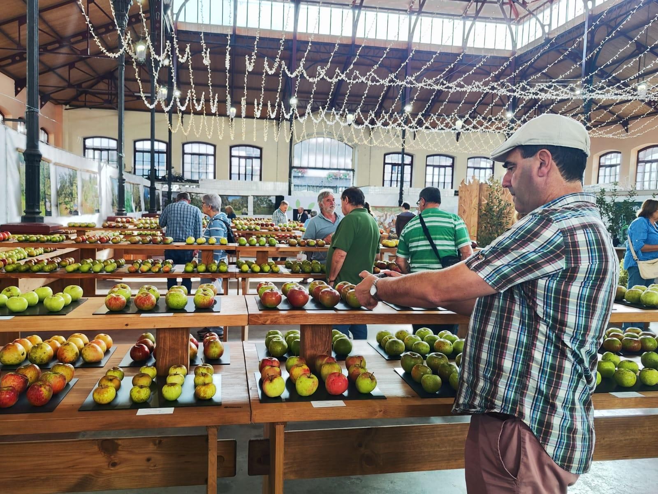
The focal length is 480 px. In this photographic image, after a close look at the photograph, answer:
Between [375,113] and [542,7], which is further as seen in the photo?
[375,113]

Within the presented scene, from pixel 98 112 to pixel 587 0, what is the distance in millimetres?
19021

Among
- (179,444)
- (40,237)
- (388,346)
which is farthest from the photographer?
(40,237)

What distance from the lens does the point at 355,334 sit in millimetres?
4516

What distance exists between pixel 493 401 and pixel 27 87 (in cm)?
722

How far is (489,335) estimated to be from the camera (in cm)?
154

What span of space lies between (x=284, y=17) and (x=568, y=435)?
19729mm

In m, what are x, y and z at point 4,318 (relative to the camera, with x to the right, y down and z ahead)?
(-1.40, 0.31, 2.07)

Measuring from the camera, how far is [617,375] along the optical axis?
2400mm

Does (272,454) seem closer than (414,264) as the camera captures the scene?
Yes

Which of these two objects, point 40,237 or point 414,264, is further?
point 40,237

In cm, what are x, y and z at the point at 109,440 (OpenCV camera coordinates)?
(-95, 84, 208)

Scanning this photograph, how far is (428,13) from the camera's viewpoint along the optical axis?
18703 millimetres

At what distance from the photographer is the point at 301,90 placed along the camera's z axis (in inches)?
811

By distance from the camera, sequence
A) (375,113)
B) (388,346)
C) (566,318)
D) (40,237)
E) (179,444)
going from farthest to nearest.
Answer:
(375,113) > (40,237) > (388,346) > (179,444) > (566,318)

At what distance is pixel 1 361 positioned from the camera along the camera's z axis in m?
2.38

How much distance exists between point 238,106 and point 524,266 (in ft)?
71.5

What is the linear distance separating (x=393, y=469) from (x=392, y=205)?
48.1ft

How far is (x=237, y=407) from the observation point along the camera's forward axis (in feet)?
6.58

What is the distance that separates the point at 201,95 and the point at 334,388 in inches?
795

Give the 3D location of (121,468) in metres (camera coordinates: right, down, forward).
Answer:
(-0.91, 0.97, 2.10)

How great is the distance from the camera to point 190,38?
703 inches

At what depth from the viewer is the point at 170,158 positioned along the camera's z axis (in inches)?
671
